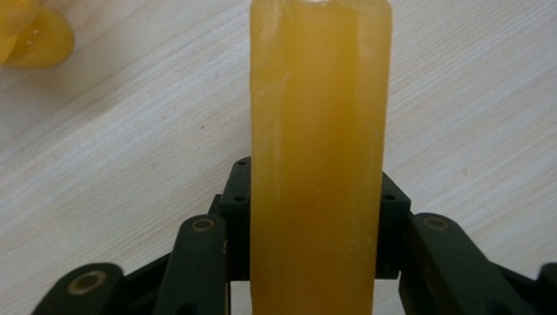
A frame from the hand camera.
The block at (319, 158) lies at a distance from the point at (398, 214) of about 1.2 in.
Seen from the camera, the point at (129, 106) lies at a depth of 5.7 in.
The point at (129, 106) and the point at (206, 150) sit about 1.8 in from each other.
The z-distance from the camera to the point at (84, 66) is 5.6 in.
Straight-line distance, the point at (24, 288) to the point at (151, 183): 3.3 in.
Seen from the camera, the point at (206, 150) lies at a depth of 5.9 in.
